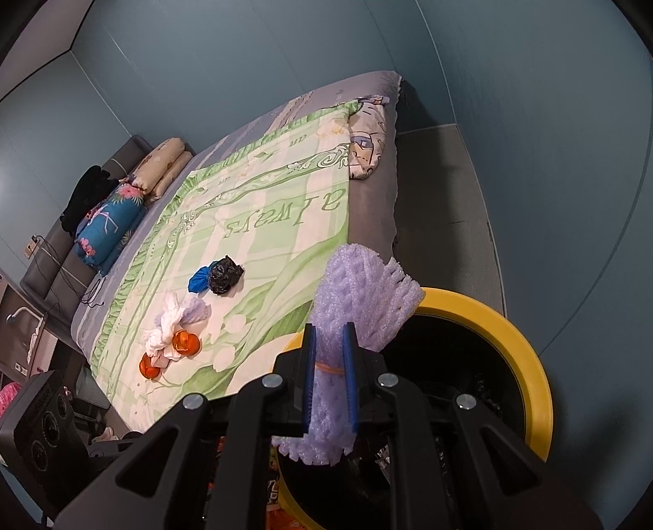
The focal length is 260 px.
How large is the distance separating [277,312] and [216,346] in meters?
0.134

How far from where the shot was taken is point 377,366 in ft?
0.291

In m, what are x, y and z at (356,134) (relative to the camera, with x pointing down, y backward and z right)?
(-0.367, -0.657, 0.085)

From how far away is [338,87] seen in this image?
1.138m

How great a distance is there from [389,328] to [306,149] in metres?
0.689

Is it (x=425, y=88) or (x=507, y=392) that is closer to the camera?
(x=507, y=392)

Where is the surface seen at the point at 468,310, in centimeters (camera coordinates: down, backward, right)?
(4.0, -19.8, 12.4)

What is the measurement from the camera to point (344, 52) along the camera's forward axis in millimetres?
1117

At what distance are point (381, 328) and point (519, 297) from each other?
0.559 meters

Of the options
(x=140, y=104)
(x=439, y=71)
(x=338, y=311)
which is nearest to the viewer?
(x=338, y=311)

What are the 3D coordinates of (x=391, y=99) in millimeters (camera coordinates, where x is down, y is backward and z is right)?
(-712, -921, 279)

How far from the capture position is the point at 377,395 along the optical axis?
7.3 centimetres

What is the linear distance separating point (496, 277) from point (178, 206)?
137.4 centimetres

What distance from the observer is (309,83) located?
1334 mm

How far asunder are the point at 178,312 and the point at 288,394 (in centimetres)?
45.3

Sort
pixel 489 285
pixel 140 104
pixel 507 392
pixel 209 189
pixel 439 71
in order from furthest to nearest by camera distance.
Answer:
1. pixel 140 104
2. pixel 439 71
3. pixel 209 189
4. pixel 489 285
5. pixel 507 392

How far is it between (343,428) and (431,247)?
34.81 inches

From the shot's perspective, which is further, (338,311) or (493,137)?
(493,137)

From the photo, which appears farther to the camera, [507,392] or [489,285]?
[489,285]

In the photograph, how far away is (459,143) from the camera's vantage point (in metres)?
1.177

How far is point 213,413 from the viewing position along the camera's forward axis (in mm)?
66

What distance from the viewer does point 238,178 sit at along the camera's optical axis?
83.4cm

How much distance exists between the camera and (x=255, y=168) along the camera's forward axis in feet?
2.640
